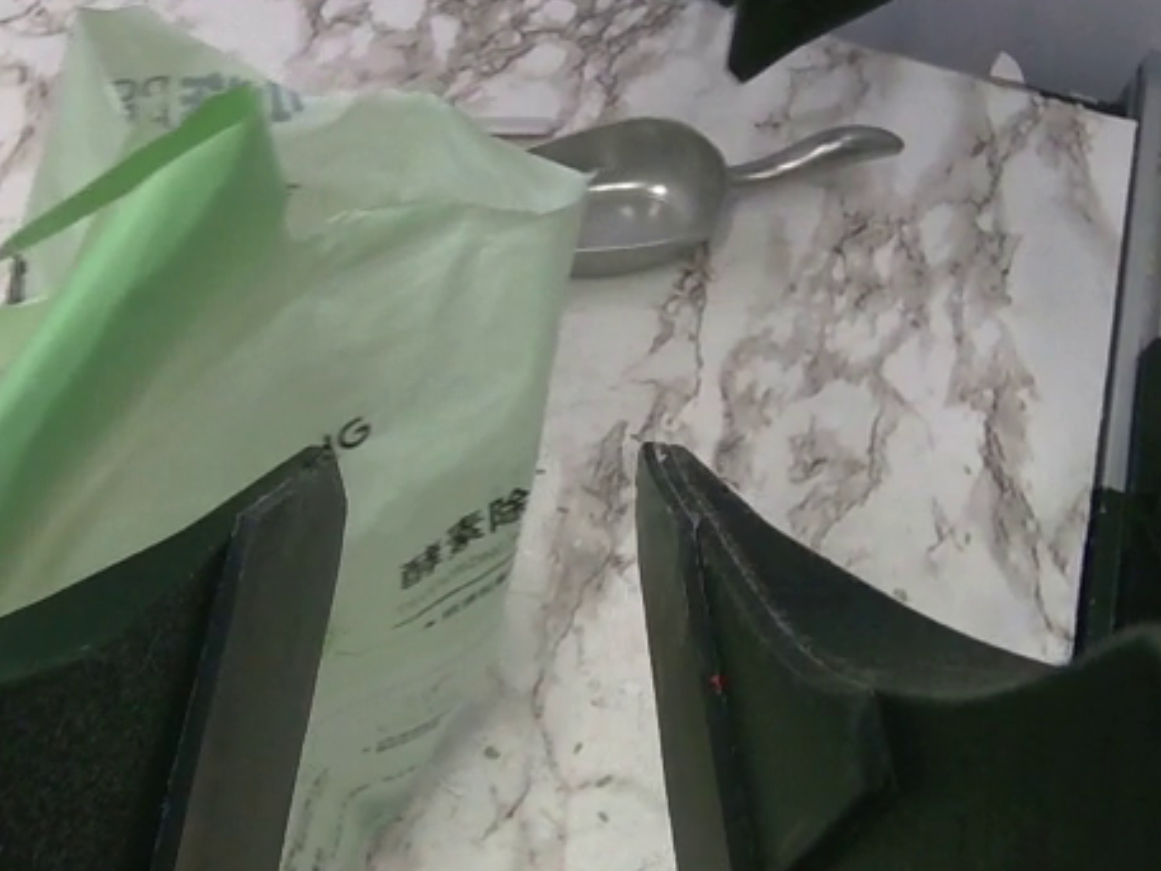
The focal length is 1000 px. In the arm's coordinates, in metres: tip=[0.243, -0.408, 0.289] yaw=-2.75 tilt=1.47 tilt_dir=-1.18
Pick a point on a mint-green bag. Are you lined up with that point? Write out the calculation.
Mint-green bag: at (268, 278)
Where the gripper would land if lowered straight down: (510, 798)
Gap right in the image ≈ -0.040 m
Gap up in the image ≈ 0.040 m
Image right, in the arm's axes = (cos(yaw), sin(yaw)) = (cos(-2.75), sin(-2.75)) = (-0.924, -0.382)
Image up, in the arm's axes = (-sin(yaw), cos(yaw)) = (0.382, -0.924)
Move = gap right · image right + gap up · image up = -0.040 · (-0.924, -0.382) + 0.040 · (0.382, -0.924) = (0.052, -0.022) m
Goal = tip + move = (0.243, -0.408) + (0.052, -0.022) = (0.295, -0.430) m
Distance to move = √(0.052² + (-0.022)²) = 0.056 m
Lined up (within 0.02 m)? 0.056 ≥ 0.02, so no
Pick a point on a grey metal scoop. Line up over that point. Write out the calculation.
Grey metal scoop: at (659, 191)
Where the gripper would land if lowered straight down: (510, 798)
Gap right in the image ≈ 0.077 m
Gap up in the image ≈ 0.293 m
Image right, in the arm's axes = (cos(yaw), sin(yaw)) = (cos(-2.75), sin(-2.75)) = (-0.924, -0.382)
Image up, in the arm's axes = (-sin(yaw), cos(yaw)) = (0.382, -0.924)
Move = gap right · image right + gap up · image up = 0.077 · (-0.924, -0.382) + 0.293 · (0.382, -0.924) = (0.041, -0.300) m
Goal = tip + move = (0.243, -0.408) + (0.041, -0.300) = (0.284, -0.708) m
Distance to move = √(0.041² + (-0.300)²) = 0.303 m
Lined up before the move (within 0.02 m)? 0.303 ≥ 0.02, so no
